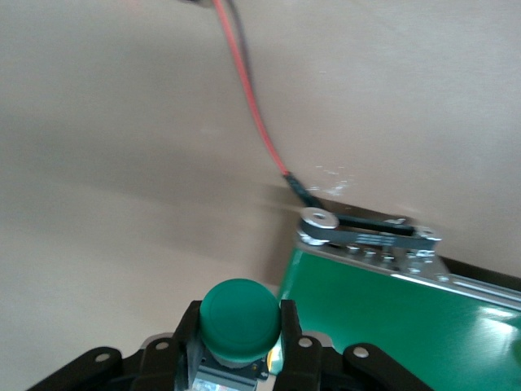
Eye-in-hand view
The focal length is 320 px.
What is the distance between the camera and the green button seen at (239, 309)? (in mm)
Somewhere near 141 millimetres.
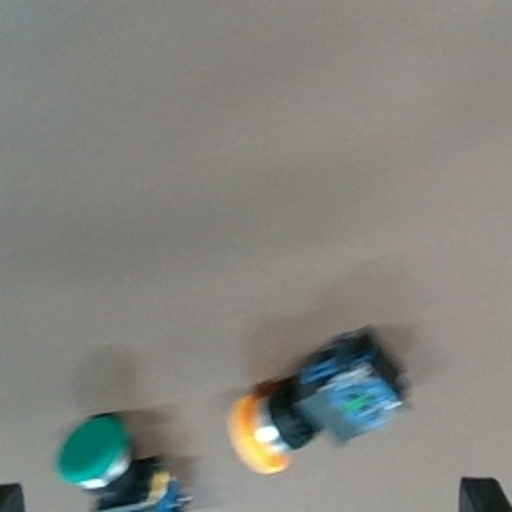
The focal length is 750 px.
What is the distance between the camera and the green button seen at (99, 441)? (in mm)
Somewhere near 378 millimetres.
